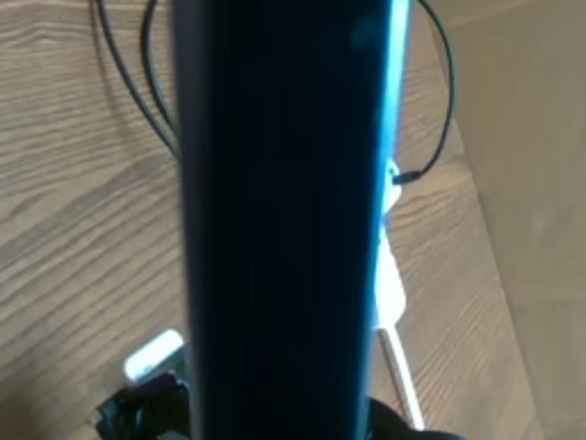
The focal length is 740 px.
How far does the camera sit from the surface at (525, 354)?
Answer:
~1.022 m.
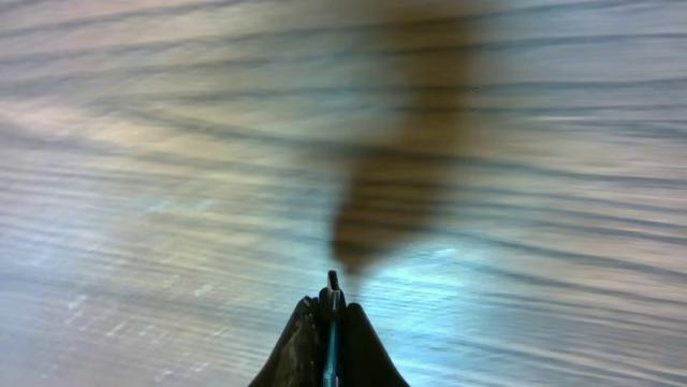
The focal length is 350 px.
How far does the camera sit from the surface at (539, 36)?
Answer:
~0.074 m.
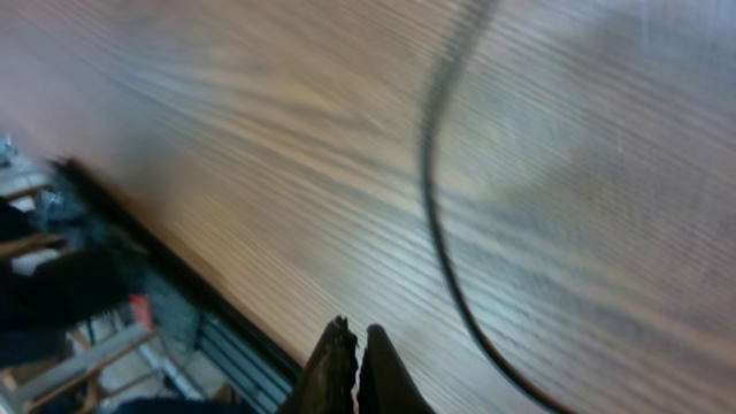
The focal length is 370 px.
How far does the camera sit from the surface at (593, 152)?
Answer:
~0.155 m.
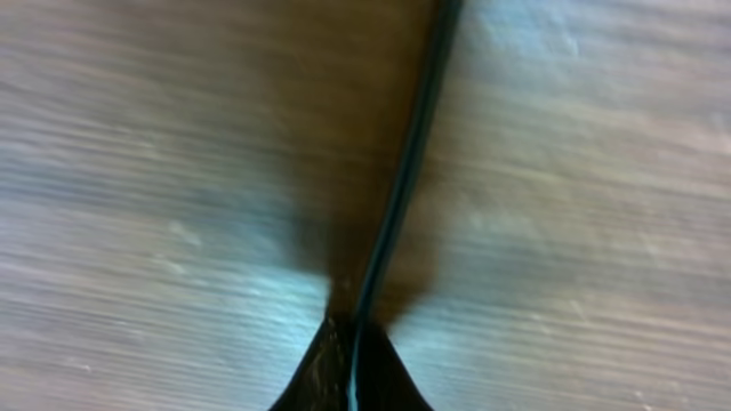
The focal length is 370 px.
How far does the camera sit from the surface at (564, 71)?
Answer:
~0.067 m.
